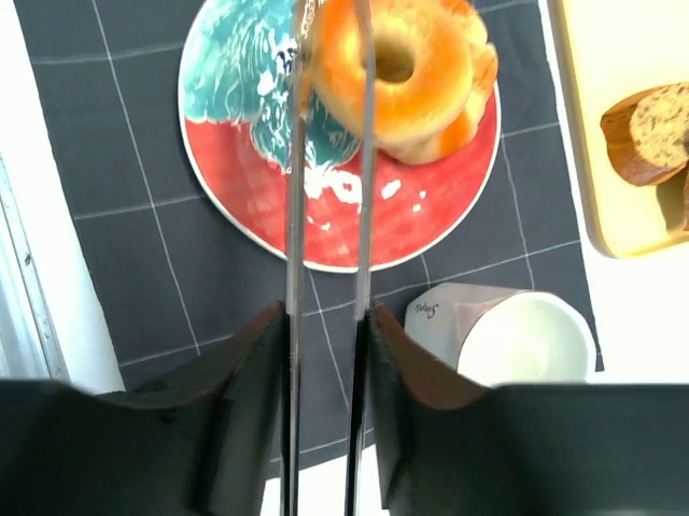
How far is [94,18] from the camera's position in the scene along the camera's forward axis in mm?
260

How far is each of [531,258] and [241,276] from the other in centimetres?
22.8

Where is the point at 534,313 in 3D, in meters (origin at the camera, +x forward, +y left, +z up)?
(0.224, -0.101, -0.026)

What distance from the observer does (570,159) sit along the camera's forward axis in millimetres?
346

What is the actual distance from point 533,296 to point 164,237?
227 millimetres

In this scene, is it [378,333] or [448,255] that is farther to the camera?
[448,255]

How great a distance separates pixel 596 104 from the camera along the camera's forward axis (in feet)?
1.139

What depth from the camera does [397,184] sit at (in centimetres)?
30.2

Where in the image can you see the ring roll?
(397,65)

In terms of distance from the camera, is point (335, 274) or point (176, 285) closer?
point (176, 285)

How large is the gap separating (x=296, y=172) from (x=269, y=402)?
204mm

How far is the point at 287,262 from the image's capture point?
0.281m

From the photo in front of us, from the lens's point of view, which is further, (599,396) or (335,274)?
(335,274)

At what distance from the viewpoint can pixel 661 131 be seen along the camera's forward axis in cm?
33.7

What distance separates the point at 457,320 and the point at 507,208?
0.146 meters

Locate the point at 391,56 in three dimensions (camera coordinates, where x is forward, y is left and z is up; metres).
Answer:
(0.231, -0.026, 0.115)

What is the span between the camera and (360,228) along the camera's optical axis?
294 millimetres

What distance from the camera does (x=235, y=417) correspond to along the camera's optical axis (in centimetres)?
7.5

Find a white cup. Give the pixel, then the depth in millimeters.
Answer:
[517, 339], 232 millimeters
